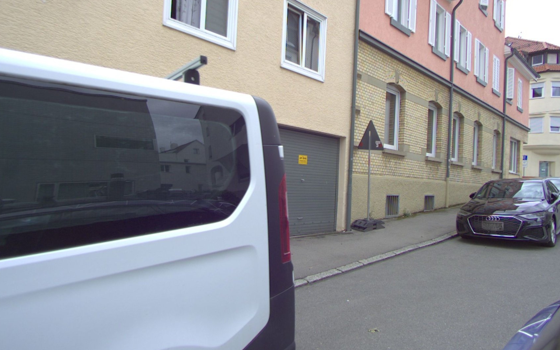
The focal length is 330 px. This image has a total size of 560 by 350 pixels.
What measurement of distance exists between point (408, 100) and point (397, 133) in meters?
1.08

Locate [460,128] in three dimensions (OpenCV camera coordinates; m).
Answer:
(7.68, -1.89, 14.25)

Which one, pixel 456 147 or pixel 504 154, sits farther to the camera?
pixel 504 154

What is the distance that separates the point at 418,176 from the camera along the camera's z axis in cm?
1134

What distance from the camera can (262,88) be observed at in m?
1.48

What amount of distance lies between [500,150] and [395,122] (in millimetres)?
10431

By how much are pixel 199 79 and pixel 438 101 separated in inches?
503

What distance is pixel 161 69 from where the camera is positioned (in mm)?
1329

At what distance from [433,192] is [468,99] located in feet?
16.4

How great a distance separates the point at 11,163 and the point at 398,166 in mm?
10500

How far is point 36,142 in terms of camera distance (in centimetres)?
103

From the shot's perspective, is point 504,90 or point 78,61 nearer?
point 78,61

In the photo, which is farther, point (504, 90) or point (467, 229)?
point (504, 90)

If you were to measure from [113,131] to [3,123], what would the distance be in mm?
397

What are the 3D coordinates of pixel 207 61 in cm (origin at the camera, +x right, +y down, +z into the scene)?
(-36, -54, 158)

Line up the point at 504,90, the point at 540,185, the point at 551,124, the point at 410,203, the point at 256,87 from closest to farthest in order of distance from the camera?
the point at 256,87 → the point at 540,185 → the point at 410,203 → the point at 504,90 → the point at 551,124

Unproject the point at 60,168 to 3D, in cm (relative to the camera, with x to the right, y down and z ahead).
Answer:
(-75, -2, 109)

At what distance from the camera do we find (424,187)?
11556 millimetres

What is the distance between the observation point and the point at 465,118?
46.5 ft

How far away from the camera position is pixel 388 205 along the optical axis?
416 inches

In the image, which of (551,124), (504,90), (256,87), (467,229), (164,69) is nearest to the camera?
(164,69)

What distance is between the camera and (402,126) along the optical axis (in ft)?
35.4

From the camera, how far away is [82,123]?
45.7 inches
